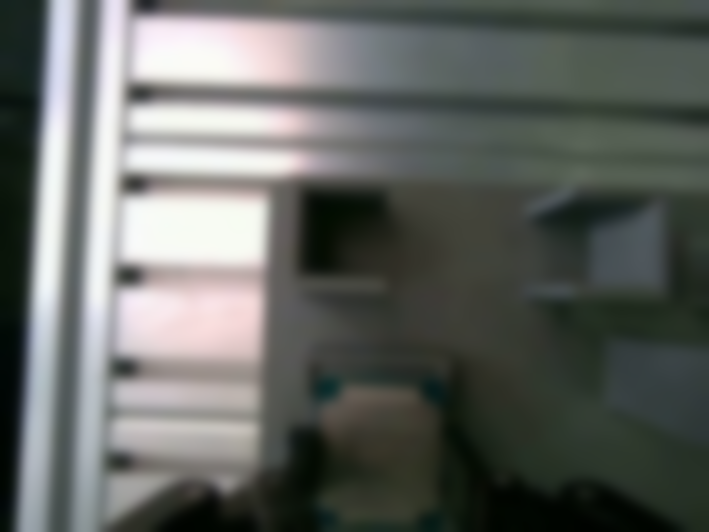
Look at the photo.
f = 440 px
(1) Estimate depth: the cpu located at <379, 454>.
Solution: The distance between the lens and the cpu located at <379, 454> is 14.8 cm.
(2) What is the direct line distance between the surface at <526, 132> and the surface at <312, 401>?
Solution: The real-world distance between the surface at <526, 132> and the surface at <312, 401> is approximately 14.7 cm.
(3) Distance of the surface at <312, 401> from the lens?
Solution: The camera depth at the surface at <312, 401> is 17.7 cm.
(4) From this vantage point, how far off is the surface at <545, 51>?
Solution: The range from the camera to the surface at <545, 51> is 19.2 cm.
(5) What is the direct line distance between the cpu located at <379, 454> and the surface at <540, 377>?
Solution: distance from the cpu located at <379, 454> to the surface at <540, 377> is roughly 7.8 cm
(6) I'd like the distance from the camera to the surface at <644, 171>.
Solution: The estimated depth of the surface at <644, 171> from the camera is 19.0 cm.
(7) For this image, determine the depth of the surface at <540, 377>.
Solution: The distance from the camera to the surface at <540, 377> is 18.1 cm.
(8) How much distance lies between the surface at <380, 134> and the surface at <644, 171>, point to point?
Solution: The Euclidean distance from the surface at <380, 134> to the surface at <644, 171> measures 11.7 cm.
